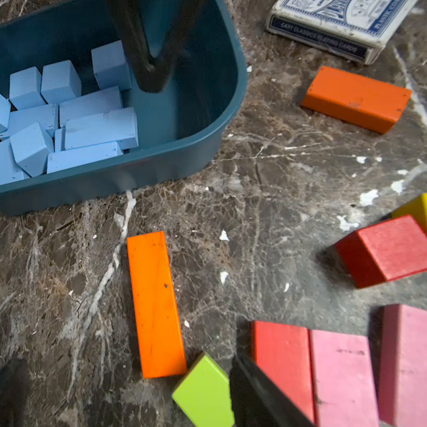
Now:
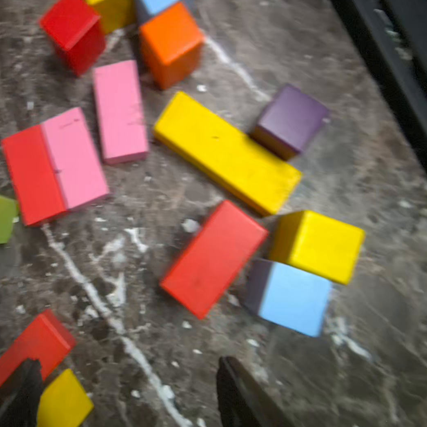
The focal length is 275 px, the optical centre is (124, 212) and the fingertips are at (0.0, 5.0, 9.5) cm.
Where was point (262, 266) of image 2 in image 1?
out of view
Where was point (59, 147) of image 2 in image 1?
[327, 373]
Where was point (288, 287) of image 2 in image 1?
out of view
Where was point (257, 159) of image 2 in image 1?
out of view
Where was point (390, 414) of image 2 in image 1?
out of view
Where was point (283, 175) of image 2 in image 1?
out of view
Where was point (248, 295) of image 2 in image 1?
out of view
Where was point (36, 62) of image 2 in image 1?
[307, 245]
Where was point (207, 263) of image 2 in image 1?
out of view
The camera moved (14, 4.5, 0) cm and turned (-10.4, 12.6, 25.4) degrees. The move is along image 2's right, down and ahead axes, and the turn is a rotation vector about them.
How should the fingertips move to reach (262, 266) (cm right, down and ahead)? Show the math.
Match in image 1: out of view, so can't triangulate
Estimated depth ≈ 16.0 cm
Right of the camera ≈ 8.1 cm
Down from the camera ≈ 2.9 cm
From the fingertips = (right, down, depth) − fingertips = (8.1, 2.9, 16.0) − (0.0, 5.0, 9.5) = (8.1, -2.1, 6.5) cm
Between the fingers? no
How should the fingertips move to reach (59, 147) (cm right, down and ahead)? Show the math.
Match in image 1: (327, 373)
Lens distortion: small
Without the rotation = (327, 373) rotated by (10.4, -12.6, -25.4) degrees = (268, 227)
Parallax in x = 268 − 59 = 209 px
Pixels from centre = 268 − 124 = 144 px
Depth = (focal length × move right − pixels from centre × move ahead) ÷ parallax = (275 × 14 − 144 × 0) ÷ 209 = (3850 − 0) ÷ 209 = 3850 ÷ 209 = 18.4 cm
Right of the camera ≈ -4.3 cm
Down from the camera ≈ -4.0 cm
From the fingertips = (right, down, depth) − fingertips = (-4.3, -4.0, 18.4) − (0.0, 5.0, 9.5) = (-4.3, -9.0, 8.9) cm
Between the fingers? no
